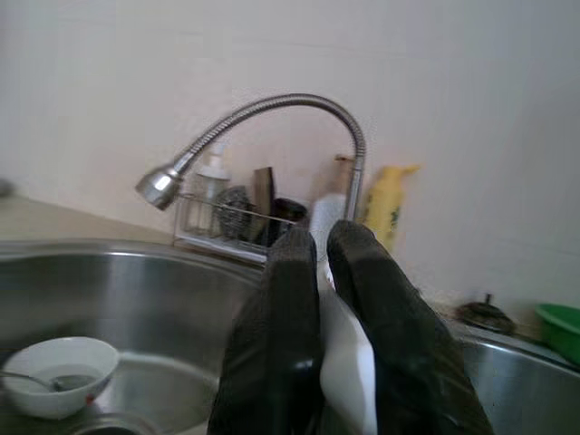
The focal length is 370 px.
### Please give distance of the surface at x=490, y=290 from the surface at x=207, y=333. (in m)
0.394

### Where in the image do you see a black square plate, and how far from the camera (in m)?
Not in view

